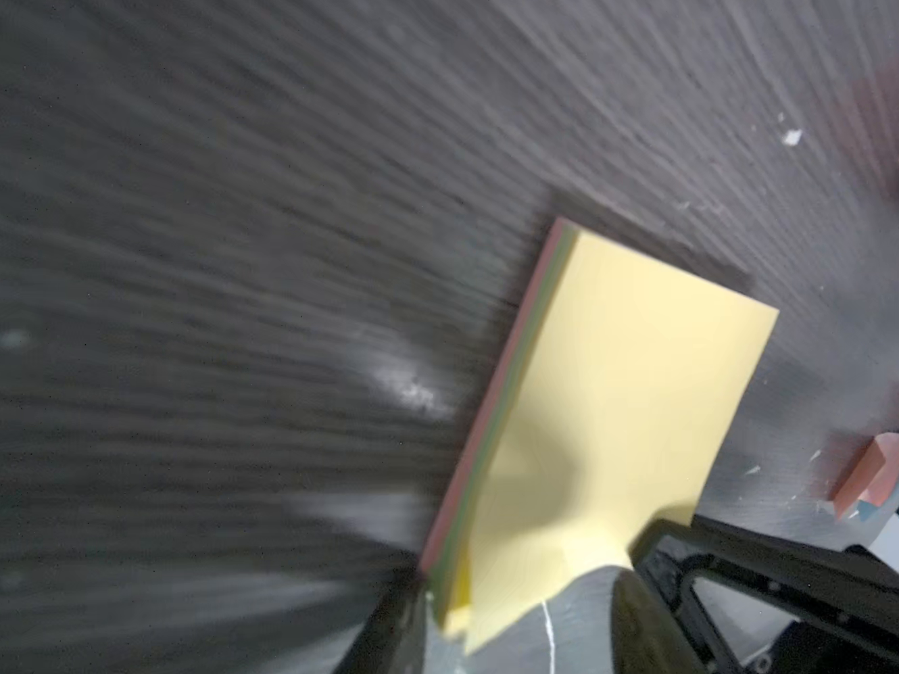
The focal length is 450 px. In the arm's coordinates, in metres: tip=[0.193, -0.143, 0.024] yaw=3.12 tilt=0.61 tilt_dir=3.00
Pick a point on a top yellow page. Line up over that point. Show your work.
Top yellow page: at (614, 405)
Where the gripper would land: (501, 589)
Offset right in the picture ≈ 0.028 m
Offset up in the picture ≈ 0.034 m
Picture right, in the arm's axes = (cos(yaw), sin(yaw)) = (cos(3.12), sin(3.12)) = (-1.000, 0.022)
Picture up, in the arm's axes = (-sin(yaw), cos(yaw)) = (-0.022, -1.000)
Move = offset right * picture right + offset up * picture up = 0.028 * (-1.000, 0.022) + 0.034 * (-0.022, -1.000) = (-0.029, -0.033) m
Goal = tip + move = (0.193, -0.143) + (-0.029, -0.033) = (0.164, -0.176) m
Length of the move = sqrt((-0.029)^2 + (-0.033)^2) = 0.044 m
Lined up before the move (within 0.02 m)? 0.044 >= 0.02, so no
